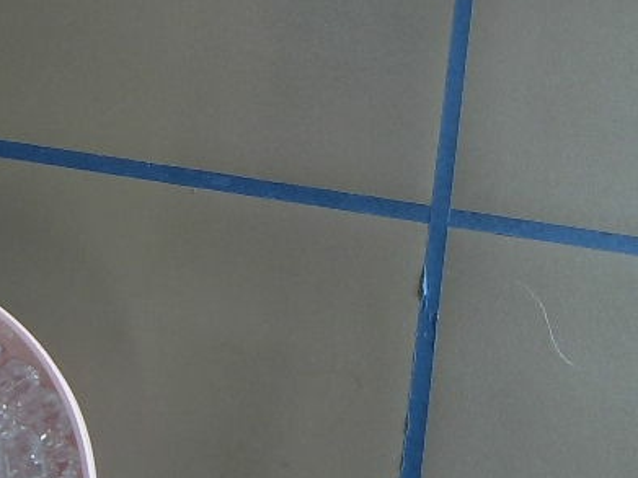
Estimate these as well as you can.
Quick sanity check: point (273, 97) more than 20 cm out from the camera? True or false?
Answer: True
